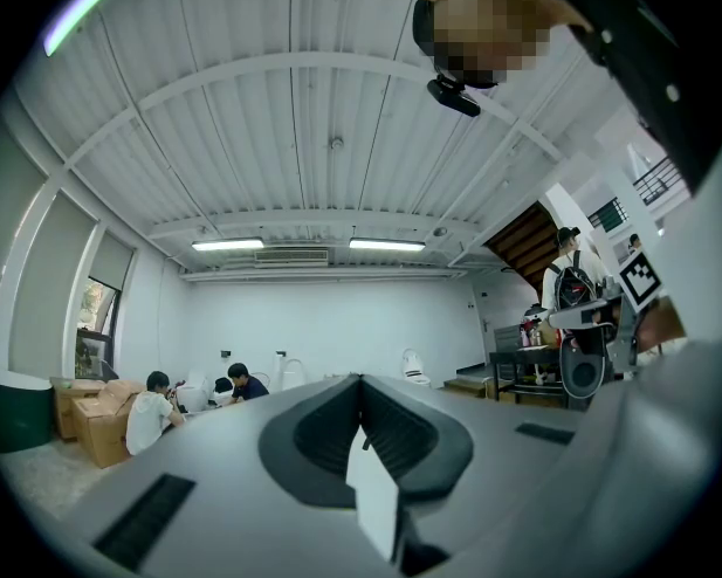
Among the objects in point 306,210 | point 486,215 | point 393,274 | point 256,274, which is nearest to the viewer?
point 306,210

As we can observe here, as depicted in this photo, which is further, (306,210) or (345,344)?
(345,344)

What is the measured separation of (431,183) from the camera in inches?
72.36

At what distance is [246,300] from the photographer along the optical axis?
305.1 cm

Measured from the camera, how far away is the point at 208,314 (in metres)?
2.81

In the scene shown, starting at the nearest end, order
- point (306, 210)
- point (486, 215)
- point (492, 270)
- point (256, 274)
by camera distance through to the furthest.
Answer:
1. point (306, 210)
2. point (486, 215)
3. point (256, 274)
4. point (492, 270)

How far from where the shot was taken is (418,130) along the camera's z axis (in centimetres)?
123.7

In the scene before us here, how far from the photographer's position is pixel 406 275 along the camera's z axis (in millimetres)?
3523

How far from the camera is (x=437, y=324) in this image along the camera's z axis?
358.8cm

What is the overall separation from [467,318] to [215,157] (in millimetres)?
5090

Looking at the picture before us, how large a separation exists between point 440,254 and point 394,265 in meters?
1.02

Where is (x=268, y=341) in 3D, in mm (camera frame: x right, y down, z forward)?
(-1676, 951, 2914)

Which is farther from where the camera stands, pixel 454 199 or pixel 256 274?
pixel 256 274

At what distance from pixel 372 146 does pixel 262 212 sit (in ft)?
5.02

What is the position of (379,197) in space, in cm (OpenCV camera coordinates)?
(23.5, -113.8, 203.6)

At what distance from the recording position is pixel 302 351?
2.97 meters

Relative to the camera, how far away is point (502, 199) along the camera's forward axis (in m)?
2.01

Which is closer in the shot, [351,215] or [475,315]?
[351,215]

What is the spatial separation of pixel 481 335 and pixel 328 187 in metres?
4.40

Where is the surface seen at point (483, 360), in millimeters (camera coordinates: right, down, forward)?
(2912, 1699, 3542)

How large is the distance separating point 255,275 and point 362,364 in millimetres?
2515

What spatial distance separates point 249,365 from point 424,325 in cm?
346.7

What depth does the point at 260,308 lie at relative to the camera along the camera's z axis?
3.06 m
